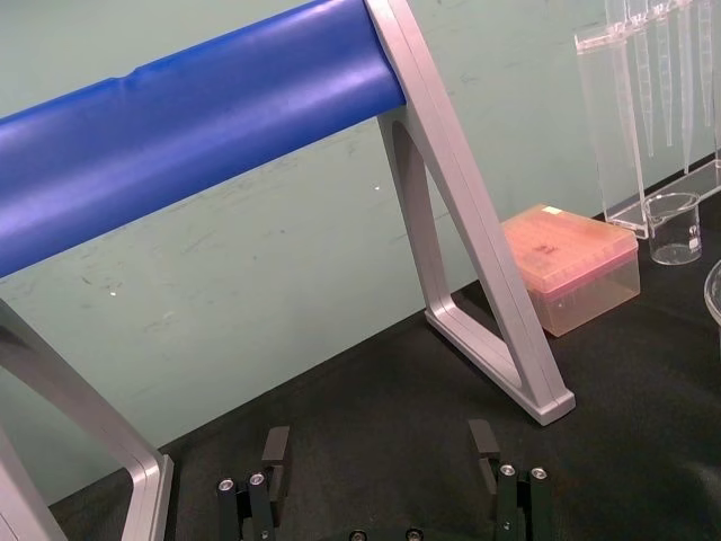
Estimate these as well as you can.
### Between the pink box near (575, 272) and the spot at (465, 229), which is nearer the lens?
the spot at (465, 229)

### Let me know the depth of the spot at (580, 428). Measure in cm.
24.9 centimetres

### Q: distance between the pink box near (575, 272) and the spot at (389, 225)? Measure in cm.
39.7 centimetres

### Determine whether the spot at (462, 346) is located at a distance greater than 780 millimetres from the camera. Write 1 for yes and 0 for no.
0

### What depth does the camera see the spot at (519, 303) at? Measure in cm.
24.0 centimetres

